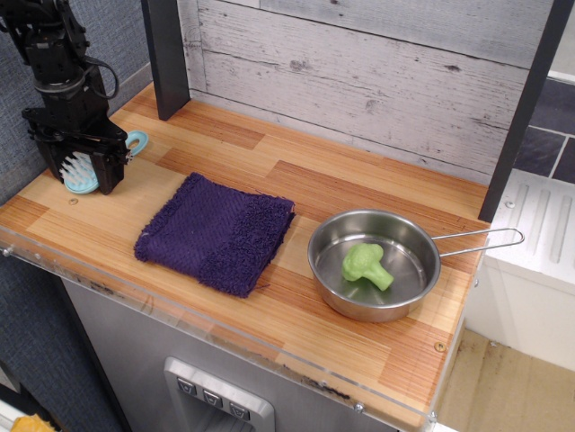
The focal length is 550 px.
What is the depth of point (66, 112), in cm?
45.0
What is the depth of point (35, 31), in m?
0.426
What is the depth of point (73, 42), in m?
0.415
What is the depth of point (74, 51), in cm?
42.2
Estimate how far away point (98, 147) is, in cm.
48.0
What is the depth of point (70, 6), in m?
0.412
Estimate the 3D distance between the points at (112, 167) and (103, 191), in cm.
3.0
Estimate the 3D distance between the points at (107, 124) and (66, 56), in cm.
7.0
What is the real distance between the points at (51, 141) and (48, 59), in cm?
9.2
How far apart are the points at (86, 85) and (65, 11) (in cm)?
7.0
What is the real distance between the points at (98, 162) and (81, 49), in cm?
9.4
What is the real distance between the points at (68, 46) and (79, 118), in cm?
6.0
